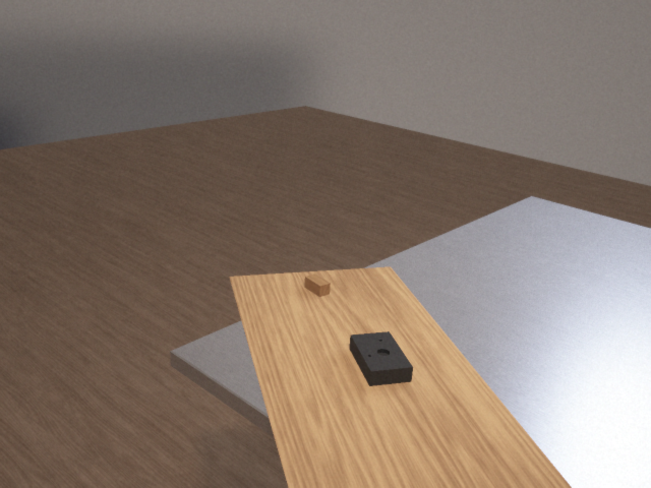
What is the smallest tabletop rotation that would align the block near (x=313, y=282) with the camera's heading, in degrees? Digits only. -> 39
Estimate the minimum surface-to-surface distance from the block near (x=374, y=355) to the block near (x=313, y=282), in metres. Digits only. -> 0.177
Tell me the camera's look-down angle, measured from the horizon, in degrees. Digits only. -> 22
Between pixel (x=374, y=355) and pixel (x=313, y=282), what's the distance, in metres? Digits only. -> 0.258
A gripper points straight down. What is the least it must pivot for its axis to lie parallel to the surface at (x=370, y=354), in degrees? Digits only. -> 90
